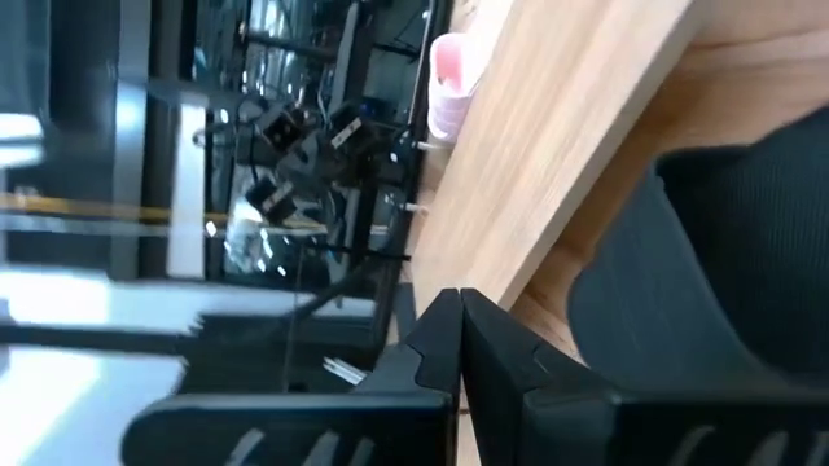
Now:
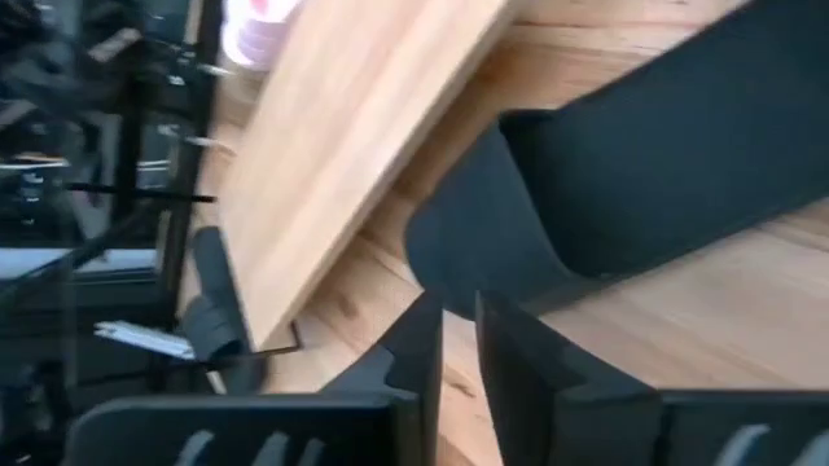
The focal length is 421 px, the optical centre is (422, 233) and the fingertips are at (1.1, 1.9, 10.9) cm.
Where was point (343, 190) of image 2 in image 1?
[511, 245]
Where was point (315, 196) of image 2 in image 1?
[487, 250]
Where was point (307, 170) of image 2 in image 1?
[481, 227]
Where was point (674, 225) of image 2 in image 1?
out of view
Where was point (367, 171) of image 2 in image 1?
[533, 225]
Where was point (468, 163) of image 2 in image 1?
[627, 213]
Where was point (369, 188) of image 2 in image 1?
[535, 242]
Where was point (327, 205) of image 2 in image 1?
[497, 258]
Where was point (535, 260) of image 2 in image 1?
[700, 324]
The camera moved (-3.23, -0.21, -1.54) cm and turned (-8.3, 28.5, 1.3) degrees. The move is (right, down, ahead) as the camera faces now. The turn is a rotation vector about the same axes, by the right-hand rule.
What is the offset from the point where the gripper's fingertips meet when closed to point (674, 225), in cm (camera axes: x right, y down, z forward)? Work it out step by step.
Same point in image 1: out of view, so can't triangulate
Estimated depth ≈ 19.5 cm
Right of the camera = (x − centre x) × depth / focal length = (674 − 422) × 19.5 / 421 = 11.7 cm
Down from the camera = (y − centre y) × depth / focal length = (225 − 233) × 19.5 / 421 = -0.4 cm
Offset = (right, down, depth) − fingertips = (11.7, -0.4, 19.5) − (1.1, 1.9, 10.9) = (10.6, -2.3, 8.6) cm
Between the fingers? no
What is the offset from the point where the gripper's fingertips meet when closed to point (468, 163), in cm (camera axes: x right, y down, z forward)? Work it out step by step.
Same point in image 1: (627, 213)
Lens distortion: small
Without the rotation = (627, 213) rotated by (8.3, -28.5, -1.3) degrees = (403, 153)
Disparity in x = 403 − 468 = -65 px
Pixels from centre = 403 − 422 = -19 px
Depth = (focal length × move right − pixels from centre × move ahead) / disparity = (421 × (-3.23) − (-19) × (-1.54)) / (-65) = (-1359.83 − 29.26) / (-65) = -1389.09 / (-65) = 21.4 cm
Right of the camera = (x − centre x) × depth / focal length = (468 − 422) × 21.4 / 421 = 2.3 cm
Down from the camera = (y − centre y) × depth / focal length = (163 − 233) × 21.4 / 421 = -3.6 cm
Offset = (right, down, depth) − fingertips = (2.3, -3.6, 21.4) − (1.1, 1.9, 10.9) = (1.2, -5.5, 10.5) cm
Between the fingers? no
